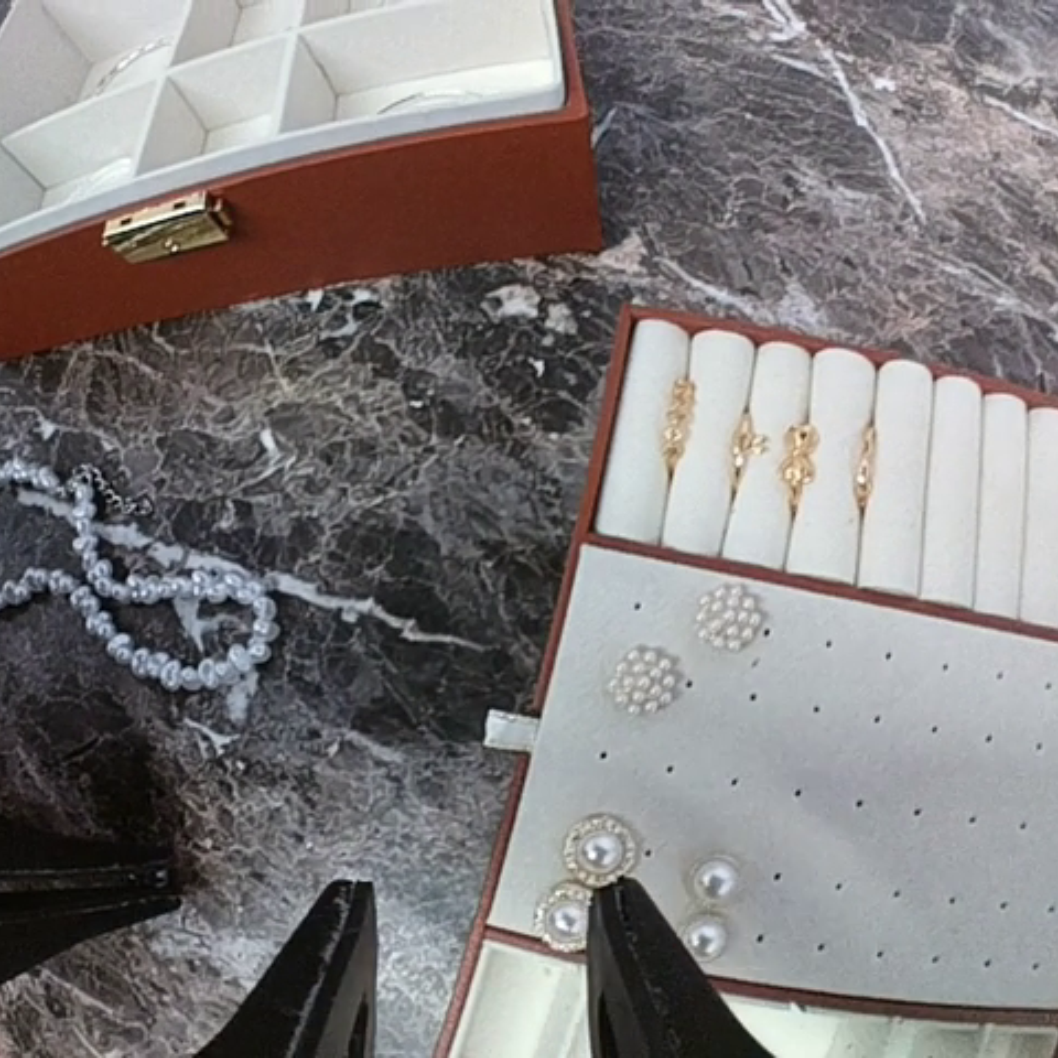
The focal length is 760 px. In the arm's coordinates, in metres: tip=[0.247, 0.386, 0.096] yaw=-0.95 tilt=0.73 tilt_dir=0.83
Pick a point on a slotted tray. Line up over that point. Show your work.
Slotted tray: pixel (895, 770)
Spot straight below the gripper: (535, 847)
Error right in the image ≈ 0.079 m
Error up in the image ≈ 0.012 m
Image right, in the arm's axes = (cos(yaw), sin(yaw)) = (cos(-0.95), sin(-0.95)) = (0.582, -0.813)
Image up, in the arm's axes = (-sin(yaw), cos(yaw)) = (0.813, 0.582)
Move = error right × image right + error up × image up = 0.079 × (0.582, -0.813) + 0.012 × (0.813, 0.582) = (0.056, -0.057) m
Goal = tip + move = (0.247, 0.386) + (0.056, -0.057) = (0.303, 0.329) m
Length of the move = √(0.056² + (-0.057)²) = 0.080 m
Lined up already (within 0.02 m)? 0.080 ≥ 0.02, so no
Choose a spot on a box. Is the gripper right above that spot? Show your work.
Box: pixel (349, 210)
Spot straight below the gripper: (535, 847)
Error right in the image ≈ -0.045 m
Error up in the image ≈ 0.159 m
Image right, in the arm's axes = (cos(yaw), sin(yaw)) = (cos(-0.95), sin(-0.95)) = (0.582, -0.813)
Image up, in the arm's axes = (-sin(yaw), cos(yaw)) = (0.813, 0.582)
Move = error right × image right + error up × image up = -0.045 × (0.582, -0.813) + 0.159 × (0.813, 0.582) = (0.103, 0.129) m
Goal = tip + move = (0.247, 0.386) + (0.103, 0.129) = (0.350, 0.515) m
Length of the move = √(0.103² + 0.129²) = 0.165 m
Lined up (within 0.02 m)? 0.165 ≥ 0.02, so no
